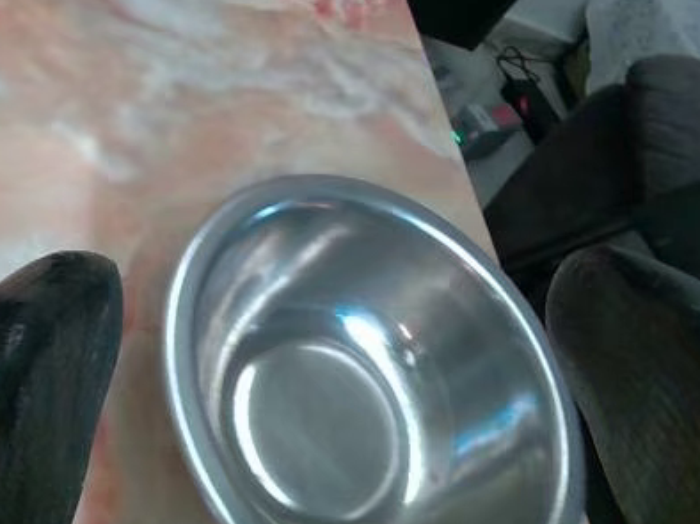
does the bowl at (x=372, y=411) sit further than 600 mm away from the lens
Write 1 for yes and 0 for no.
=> 0
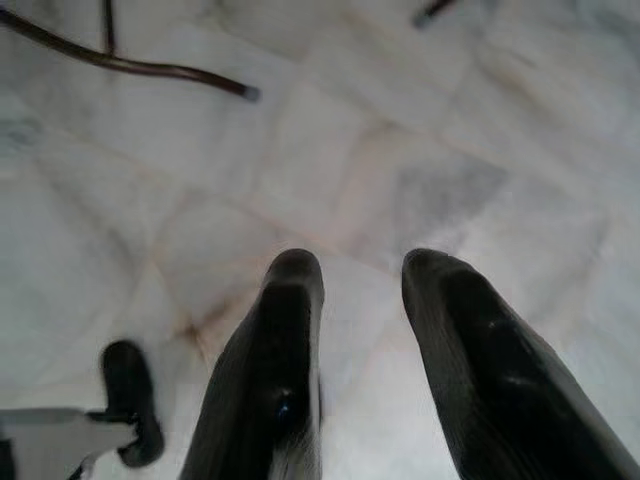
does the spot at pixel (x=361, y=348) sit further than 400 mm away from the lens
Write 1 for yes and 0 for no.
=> 1
